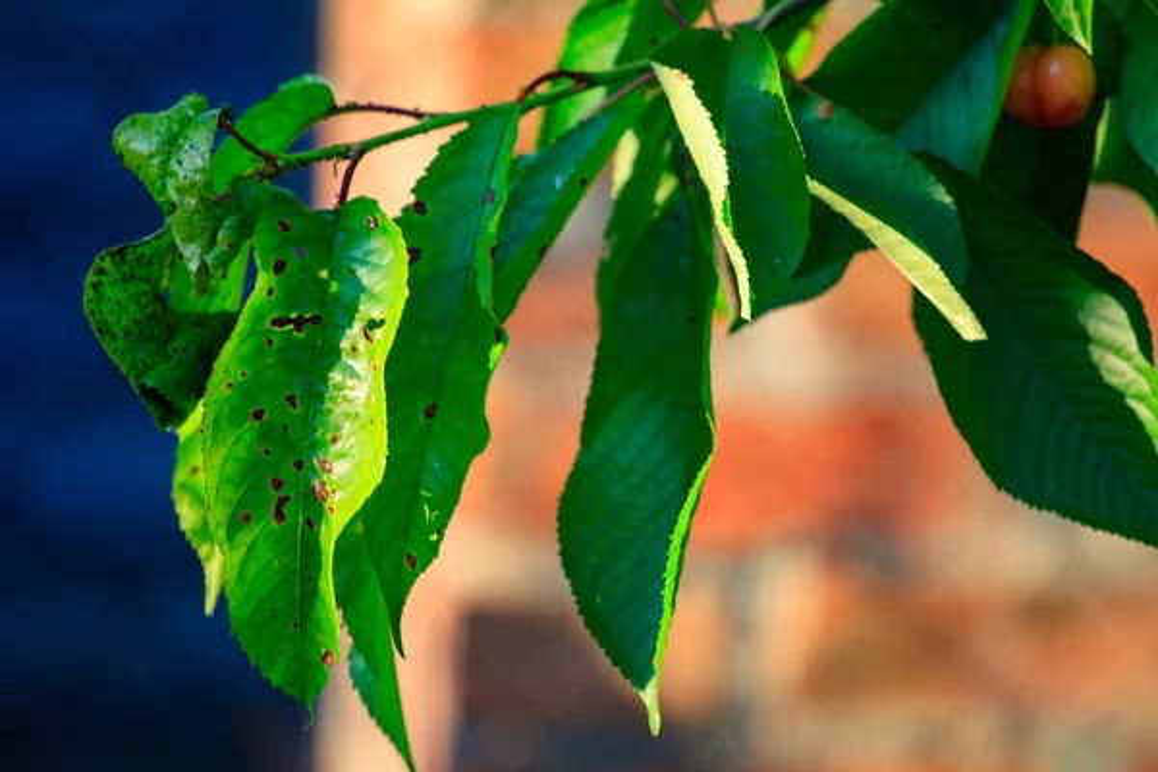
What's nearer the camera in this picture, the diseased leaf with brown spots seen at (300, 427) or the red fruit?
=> the diseased leaf with brown spots
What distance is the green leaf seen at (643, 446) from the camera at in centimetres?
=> 49.7 cm
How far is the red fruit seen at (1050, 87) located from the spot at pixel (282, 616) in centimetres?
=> 20.7 cm
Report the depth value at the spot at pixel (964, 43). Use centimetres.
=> 54.8 cm
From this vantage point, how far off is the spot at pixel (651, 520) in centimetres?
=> 49.1 cm
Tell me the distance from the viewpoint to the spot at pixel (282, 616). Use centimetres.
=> 45.2 cm
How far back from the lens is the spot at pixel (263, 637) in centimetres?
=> 45.3 cm
